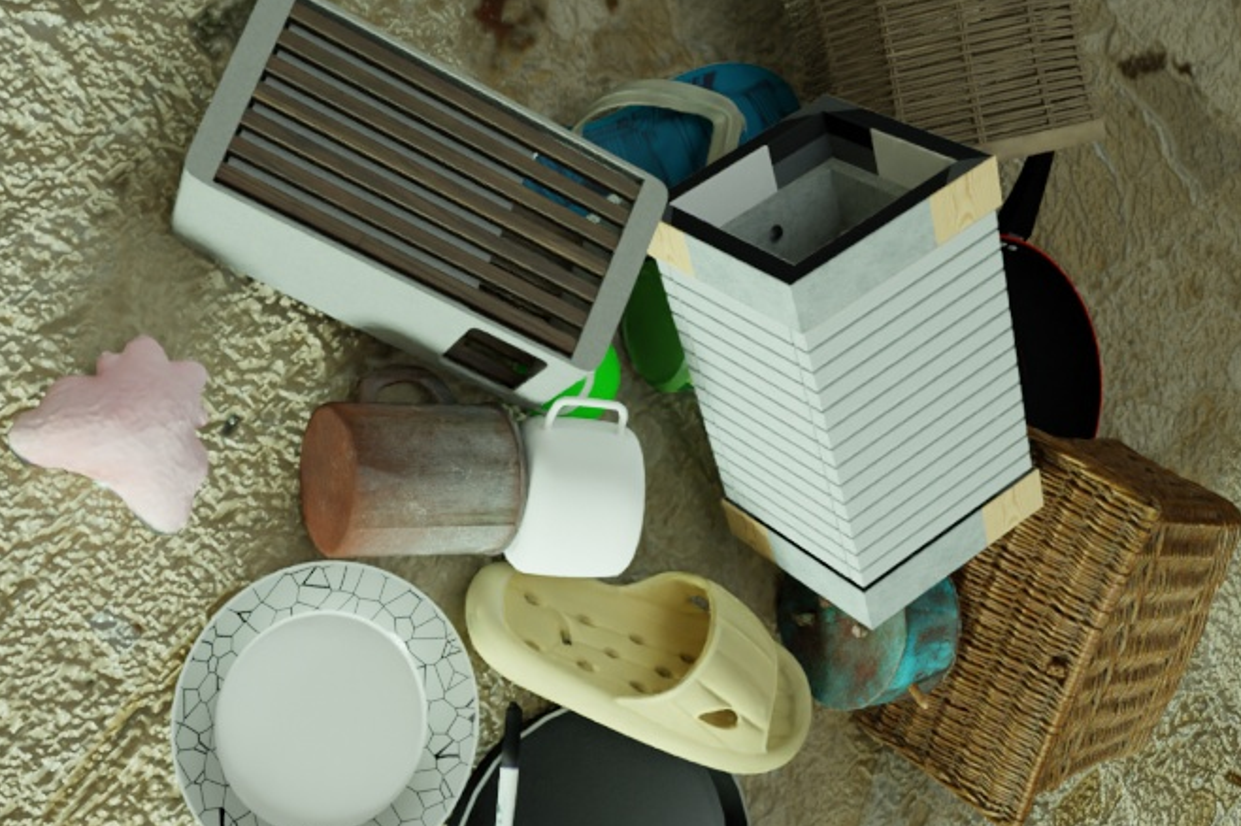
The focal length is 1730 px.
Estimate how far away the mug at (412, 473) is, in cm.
99.4
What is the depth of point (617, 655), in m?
1.040
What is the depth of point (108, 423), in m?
0.892
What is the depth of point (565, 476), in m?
0.990
